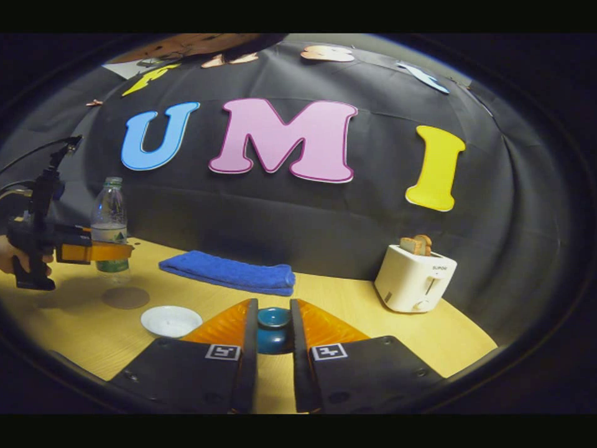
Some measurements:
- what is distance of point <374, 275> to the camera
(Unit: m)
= 0.524
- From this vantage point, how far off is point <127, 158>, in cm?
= 43.6
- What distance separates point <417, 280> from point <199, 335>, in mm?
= 392
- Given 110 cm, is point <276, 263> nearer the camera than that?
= yes
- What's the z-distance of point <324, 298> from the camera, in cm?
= 39.3
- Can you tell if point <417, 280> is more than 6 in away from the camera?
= yes
